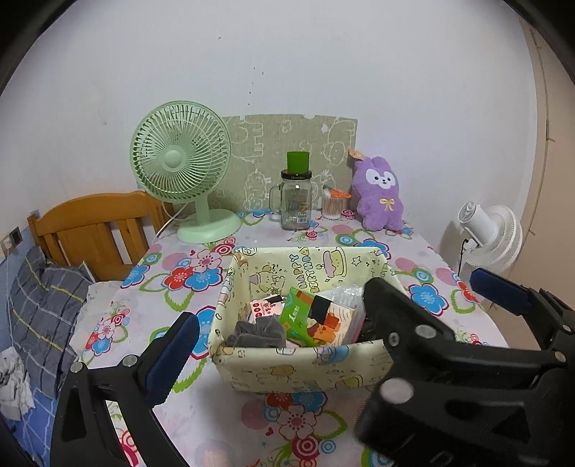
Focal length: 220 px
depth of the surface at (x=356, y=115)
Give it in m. 0.524m
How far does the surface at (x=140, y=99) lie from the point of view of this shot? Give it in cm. 42.5cm
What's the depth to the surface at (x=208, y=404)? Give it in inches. 7.6in
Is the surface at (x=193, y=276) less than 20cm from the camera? No
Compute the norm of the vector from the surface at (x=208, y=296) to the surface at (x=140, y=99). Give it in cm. 61.6cm
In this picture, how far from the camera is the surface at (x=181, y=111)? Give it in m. 0.310m
